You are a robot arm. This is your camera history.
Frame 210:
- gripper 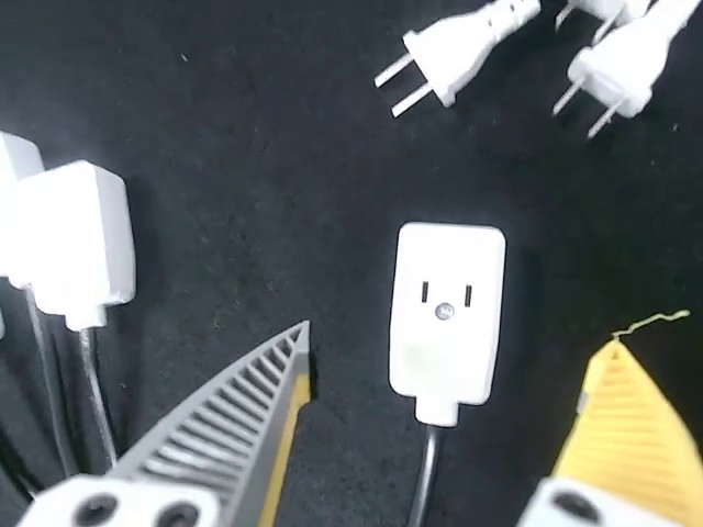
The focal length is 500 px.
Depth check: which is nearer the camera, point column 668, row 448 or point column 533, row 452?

point column 668, row 448

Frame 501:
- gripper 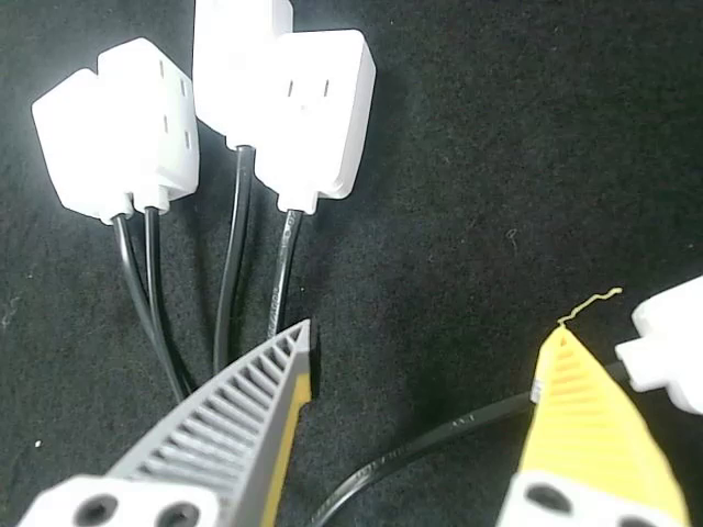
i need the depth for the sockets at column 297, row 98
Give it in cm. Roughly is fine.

approximately 16 centimetres

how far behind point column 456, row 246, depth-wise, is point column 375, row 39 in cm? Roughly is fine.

approximately 2 centimetres

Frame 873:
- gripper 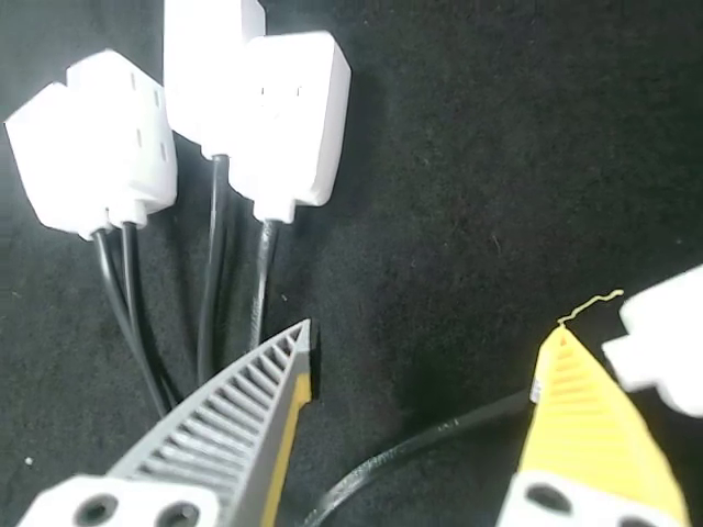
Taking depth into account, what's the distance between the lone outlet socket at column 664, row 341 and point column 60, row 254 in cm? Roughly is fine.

approximately 20 centimetres

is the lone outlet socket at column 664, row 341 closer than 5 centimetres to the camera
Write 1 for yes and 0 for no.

0

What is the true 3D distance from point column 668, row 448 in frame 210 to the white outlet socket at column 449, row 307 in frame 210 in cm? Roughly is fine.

approximately 7 centimetres

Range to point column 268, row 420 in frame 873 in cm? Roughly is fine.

approximately 10 centimetres

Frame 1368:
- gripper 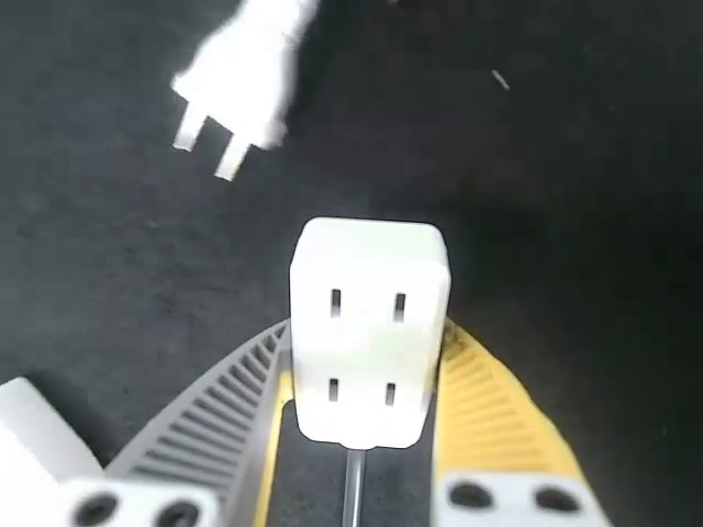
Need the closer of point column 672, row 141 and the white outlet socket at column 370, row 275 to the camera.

the white outlet socket at column 370, row 275

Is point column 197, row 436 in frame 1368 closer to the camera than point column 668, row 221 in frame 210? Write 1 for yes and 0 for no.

1

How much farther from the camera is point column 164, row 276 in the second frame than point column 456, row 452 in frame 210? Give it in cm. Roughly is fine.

3 centimetres

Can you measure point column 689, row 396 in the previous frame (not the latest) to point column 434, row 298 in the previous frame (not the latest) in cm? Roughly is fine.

approximately 6 centimetres

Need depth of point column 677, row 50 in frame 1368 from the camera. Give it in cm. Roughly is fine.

approximately 11 centimetres

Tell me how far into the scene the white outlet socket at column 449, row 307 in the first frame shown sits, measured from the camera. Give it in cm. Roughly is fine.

approximately 14 centimetres

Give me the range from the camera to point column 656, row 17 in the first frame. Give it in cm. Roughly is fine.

approximately 15 centimetres

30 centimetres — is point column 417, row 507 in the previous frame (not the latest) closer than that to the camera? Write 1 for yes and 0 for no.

1

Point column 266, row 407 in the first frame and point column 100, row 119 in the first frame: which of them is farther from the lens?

point column 100, row 119 in the first frame

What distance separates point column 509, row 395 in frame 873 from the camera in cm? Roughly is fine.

approximately 13 centimetres

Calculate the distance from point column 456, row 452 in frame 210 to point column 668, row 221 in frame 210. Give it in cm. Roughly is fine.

approximately 9 centimetres

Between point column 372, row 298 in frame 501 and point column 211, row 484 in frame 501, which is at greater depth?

point column 372, row 298 in frame 501

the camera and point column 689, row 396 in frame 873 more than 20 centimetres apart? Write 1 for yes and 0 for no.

0

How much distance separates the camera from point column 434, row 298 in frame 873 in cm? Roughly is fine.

approximately 14 centimetres

